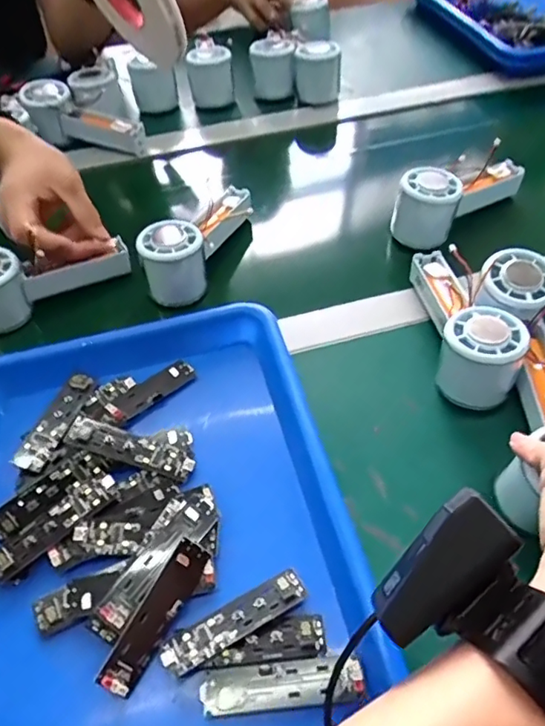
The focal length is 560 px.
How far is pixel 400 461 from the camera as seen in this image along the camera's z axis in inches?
16.15

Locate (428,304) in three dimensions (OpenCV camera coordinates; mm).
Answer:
(133, -50, 475)

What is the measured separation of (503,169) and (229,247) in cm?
28.9

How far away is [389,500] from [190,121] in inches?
22.94

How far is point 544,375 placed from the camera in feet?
1.317

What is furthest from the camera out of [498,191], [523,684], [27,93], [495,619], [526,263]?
[27,93]

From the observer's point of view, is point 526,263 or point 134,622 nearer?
point 134,622

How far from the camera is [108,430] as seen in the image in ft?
1.331

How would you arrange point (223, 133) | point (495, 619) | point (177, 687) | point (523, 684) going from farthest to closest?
point (223, 133) > point (177, 687) > point (495, 619) > point (523, 684)

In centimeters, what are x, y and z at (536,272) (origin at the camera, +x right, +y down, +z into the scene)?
(20.6, -7.1, 43.5)

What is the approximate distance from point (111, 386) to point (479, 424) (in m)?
0.290

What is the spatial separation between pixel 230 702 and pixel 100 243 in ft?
1.271

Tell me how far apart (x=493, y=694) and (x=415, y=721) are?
3.1cm

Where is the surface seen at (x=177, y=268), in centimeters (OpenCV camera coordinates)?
(-8.4, -8.3, 48.9)

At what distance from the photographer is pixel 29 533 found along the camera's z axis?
367 mm

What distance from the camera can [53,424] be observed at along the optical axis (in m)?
0.418

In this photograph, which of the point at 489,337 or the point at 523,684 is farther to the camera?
the point at 489,337

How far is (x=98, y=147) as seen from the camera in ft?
2.204

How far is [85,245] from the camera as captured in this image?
1.670ft

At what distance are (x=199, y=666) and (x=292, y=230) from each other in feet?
5.308

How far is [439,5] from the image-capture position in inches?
29.20

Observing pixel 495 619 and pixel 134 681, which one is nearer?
pixel 495 619

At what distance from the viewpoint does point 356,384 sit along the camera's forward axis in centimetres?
43.9
